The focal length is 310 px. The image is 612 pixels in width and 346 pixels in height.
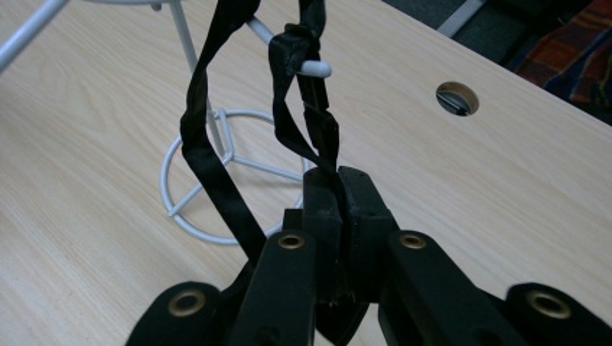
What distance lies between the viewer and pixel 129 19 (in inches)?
14.77

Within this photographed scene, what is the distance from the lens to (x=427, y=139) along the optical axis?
1.066ft

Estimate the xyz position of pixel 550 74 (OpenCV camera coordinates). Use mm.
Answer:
(671, -270, 852)

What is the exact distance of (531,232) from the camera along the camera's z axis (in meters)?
0.287

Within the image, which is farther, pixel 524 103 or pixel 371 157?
pixel 524 103

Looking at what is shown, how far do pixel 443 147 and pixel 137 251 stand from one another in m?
0.302

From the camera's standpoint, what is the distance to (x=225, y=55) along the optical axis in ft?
1.181

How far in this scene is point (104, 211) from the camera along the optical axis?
10.68 inches

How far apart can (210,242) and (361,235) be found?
0.213 m

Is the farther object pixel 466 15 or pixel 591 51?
pixel 466 15

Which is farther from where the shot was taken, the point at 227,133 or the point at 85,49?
the point at 85,49

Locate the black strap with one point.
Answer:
(217,173)

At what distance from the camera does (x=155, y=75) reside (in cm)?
34.0

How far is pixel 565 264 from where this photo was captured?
0.276m

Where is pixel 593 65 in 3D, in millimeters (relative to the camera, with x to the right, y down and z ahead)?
(702, -261, 760)

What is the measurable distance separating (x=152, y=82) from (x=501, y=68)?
406mm

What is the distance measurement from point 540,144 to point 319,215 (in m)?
0.354

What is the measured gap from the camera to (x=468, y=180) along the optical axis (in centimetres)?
30.6
